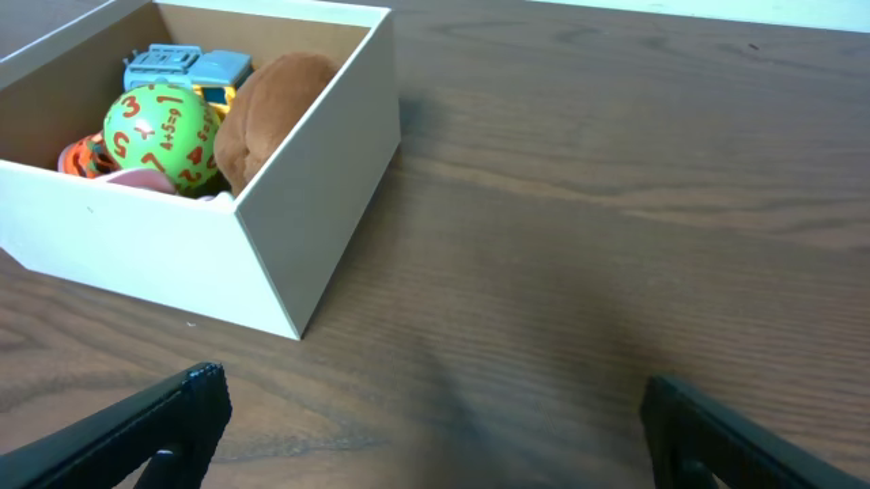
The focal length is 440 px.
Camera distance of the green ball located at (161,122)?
255 millimetres

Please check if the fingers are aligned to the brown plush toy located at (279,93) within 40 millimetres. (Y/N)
N

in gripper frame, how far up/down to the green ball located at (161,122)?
up 29 millimetres

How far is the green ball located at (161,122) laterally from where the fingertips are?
left 159 millimetres

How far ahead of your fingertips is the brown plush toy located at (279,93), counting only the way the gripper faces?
186 millimetres

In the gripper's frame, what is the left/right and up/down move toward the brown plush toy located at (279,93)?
left 86 millimetres and up 45 millimetres

